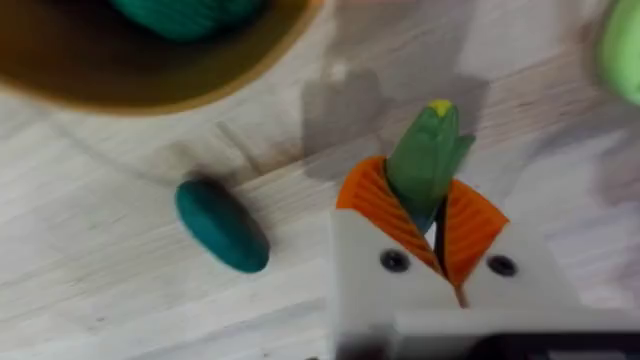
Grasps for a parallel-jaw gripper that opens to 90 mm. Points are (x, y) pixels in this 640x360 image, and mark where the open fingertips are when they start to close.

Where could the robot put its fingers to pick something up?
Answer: [[193, 241], [260, 200]]

